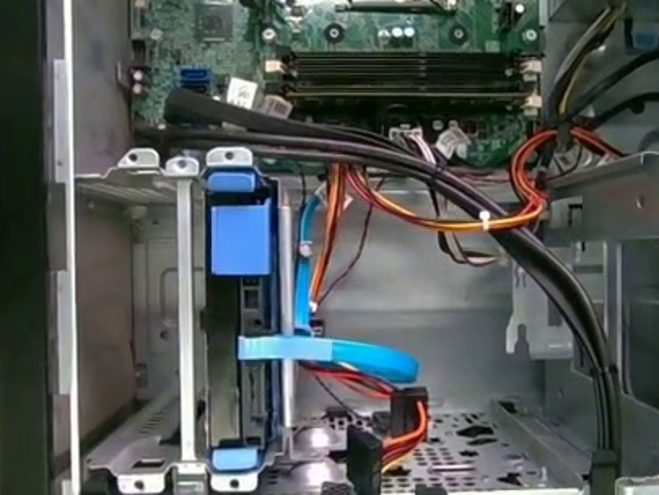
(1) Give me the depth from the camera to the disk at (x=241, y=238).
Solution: 24.3 cm
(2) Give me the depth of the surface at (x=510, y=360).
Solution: 40.1 cm
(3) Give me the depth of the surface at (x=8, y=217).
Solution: 22.6 cm
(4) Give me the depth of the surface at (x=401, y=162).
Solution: 32.2 cm
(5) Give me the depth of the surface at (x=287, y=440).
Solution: 26.2 cm
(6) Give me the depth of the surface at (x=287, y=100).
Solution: 36.0 cm
